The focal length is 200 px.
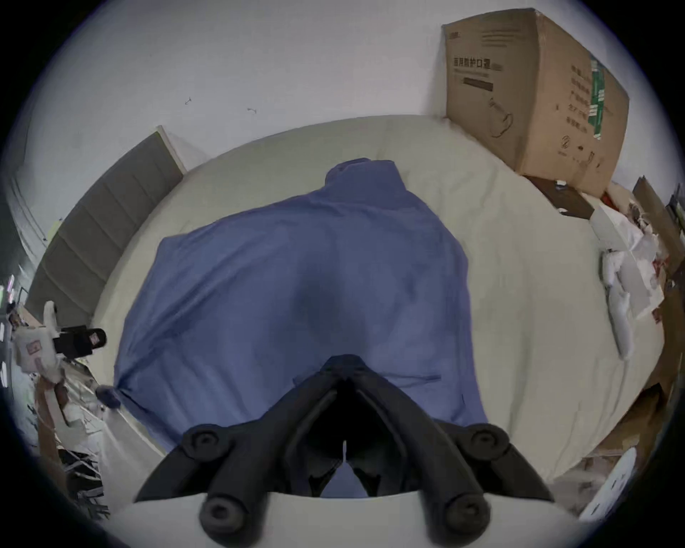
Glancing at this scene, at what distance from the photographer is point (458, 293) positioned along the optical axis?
21.2cm

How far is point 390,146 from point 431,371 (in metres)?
0.545

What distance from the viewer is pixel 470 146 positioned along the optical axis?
17.97 inches

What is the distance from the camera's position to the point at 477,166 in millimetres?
380

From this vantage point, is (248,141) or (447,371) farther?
(248,141)

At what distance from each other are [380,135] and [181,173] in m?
1.158

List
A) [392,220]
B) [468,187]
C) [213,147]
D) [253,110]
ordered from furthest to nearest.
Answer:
1. [213,147]
2. [253,110]
3. [468,187]
4. [392,220]

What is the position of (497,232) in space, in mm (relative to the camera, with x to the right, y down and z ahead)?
(248, -67, 259)

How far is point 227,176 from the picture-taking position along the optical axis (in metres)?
0.579

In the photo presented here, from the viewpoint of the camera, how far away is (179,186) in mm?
753

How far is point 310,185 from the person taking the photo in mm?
407

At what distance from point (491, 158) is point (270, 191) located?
1.986 ft

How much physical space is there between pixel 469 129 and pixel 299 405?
35.88 inches

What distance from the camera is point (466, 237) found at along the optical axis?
26.2 centimetres

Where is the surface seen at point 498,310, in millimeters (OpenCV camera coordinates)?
(188, 44, 196)

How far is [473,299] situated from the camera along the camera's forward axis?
8.28 inches

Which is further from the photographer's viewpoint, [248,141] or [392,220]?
[248,141]

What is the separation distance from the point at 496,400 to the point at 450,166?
0.458m

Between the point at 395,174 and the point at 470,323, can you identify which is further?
the point at 395,174

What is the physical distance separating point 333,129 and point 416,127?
1.036 ft

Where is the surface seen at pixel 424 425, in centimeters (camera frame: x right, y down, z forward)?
(2.7, 4.9, 5.1)

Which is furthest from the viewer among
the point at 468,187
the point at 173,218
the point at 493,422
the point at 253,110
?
the point at 253,110

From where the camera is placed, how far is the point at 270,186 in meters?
0.446
